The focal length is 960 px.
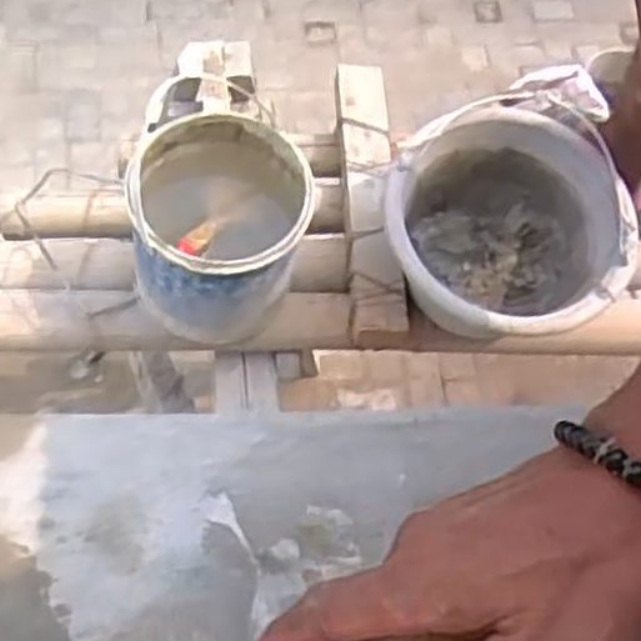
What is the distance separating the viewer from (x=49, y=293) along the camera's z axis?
103.2cm

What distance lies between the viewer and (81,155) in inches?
105.25

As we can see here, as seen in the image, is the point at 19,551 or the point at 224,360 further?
the point at 224,360

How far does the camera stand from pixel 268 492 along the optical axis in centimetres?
47.2

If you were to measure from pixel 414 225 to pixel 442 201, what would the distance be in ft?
0.136

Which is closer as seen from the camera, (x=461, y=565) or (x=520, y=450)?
(x=461, y=565)

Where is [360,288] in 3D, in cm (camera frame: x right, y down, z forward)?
(4.0, -3.6, 102.1)

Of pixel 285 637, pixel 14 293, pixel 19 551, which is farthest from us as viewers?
pixel 14 293

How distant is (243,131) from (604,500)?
70.5 centimetres

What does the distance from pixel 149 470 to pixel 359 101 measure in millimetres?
758

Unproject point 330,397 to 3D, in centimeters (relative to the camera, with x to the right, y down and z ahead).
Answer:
(1.9, 18.5, 240.0)

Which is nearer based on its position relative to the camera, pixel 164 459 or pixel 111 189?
pixel 164 459

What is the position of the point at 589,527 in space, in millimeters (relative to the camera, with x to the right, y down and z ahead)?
(83, 64, 321)

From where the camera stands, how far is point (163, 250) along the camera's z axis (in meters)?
0.864

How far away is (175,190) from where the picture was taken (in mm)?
985

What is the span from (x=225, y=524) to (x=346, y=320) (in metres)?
0.583

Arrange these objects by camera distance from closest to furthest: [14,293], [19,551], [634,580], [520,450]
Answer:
[634,580]
[19,551]
[520,450]
[14,293]

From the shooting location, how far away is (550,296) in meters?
1.048

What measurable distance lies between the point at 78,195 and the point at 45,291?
0.119 metres

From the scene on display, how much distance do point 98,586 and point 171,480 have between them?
58 mm

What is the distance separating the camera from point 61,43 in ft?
8.729

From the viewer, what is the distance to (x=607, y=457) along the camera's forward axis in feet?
1.073

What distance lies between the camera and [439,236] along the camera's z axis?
1.099 meters
